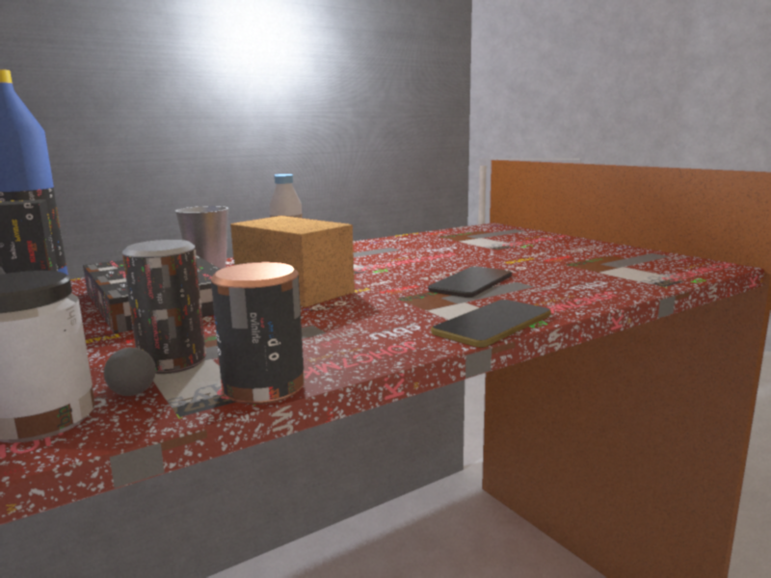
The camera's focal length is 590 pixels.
Is the can @ (166,303) in excess of 70 cm from the lens? Answer yes or no.

no

Let me check the distance from the phone @ (469,281) to the box @ (302,250).

around 25.6 cm

Need depth of the ball @ (129,371) from the camera.

around 50.6 cm

How far away from the viewer does the phone @ (469,281) sit?

around 86.2 cm

What's the z-distance of the box @ (302,250) from the camera?

around 76.0 cm

